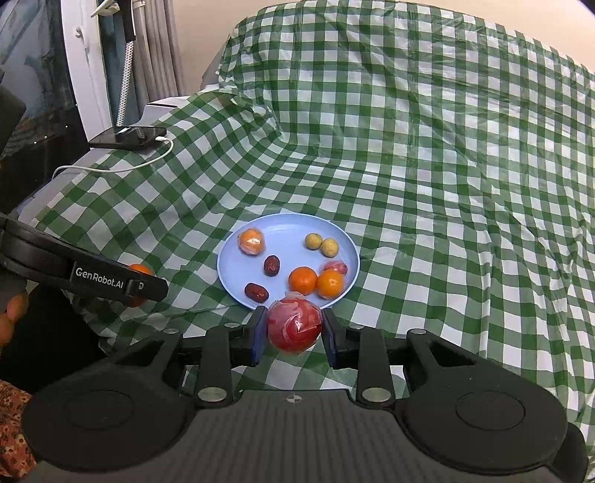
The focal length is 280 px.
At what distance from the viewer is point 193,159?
47.6cm

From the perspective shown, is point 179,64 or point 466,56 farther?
point 179,64

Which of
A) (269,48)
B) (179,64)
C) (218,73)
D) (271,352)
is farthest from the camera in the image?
(179,64)

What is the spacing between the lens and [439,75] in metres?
0.497

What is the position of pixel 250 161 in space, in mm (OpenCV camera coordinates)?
(-103, -194, 592)

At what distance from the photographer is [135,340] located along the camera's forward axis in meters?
0.298

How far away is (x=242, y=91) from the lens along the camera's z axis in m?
0.654

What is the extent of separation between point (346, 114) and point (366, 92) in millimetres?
77

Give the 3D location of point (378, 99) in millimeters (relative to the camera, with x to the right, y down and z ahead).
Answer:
(195, -356, 576)

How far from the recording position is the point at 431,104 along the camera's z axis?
53.1cm

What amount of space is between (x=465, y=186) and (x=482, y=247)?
0.175 meters

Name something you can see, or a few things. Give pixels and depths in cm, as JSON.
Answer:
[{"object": "plate", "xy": [283, 230], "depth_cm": 44.7}, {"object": "wrapped red fruit", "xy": [295, 326], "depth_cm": 12.7}]

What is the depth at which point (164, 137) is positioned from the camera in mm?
433

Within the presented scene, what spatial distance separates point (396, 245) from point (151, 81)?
966 mm

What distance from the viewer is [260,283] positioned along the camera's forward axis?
37.4 cm

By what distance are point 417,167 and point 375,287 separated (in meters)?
0.358

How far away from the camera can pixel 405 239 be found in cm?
43.6

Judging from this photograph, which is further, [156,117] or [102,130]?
[102,130]
